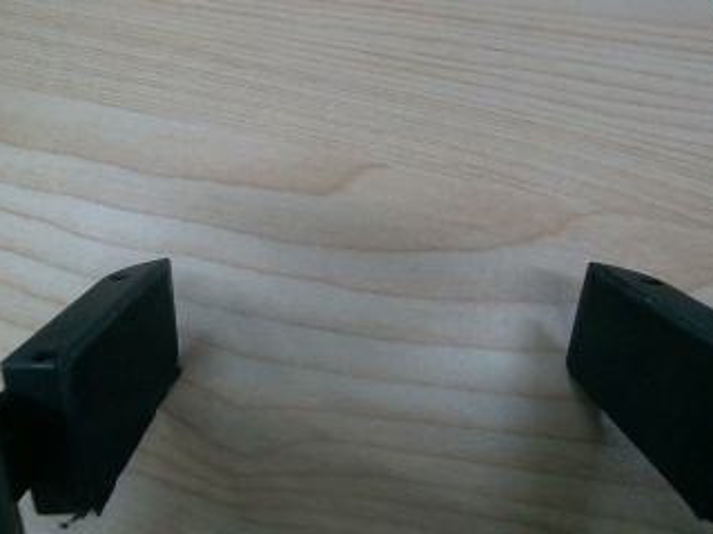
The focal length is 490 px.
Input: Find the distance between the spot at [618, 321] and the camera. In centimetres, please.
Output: 8.0 centimetres
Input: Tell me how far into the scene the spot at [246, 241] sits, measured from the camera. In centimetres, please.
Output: 11.3 centimetres
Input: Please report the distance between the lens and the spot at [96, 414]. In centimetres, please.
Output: 6.3 centimetres
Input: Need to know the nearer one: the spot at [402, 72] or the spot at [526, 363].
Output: The spot at [526, 363]
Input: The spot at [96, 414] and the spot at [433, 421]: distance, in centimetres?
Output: 6.2 centimetres
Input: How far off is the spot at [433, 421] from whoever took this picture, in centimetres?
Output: 9.7 centimetres
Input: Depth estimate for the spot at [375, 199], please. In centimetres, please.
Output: 12.1 centimetres
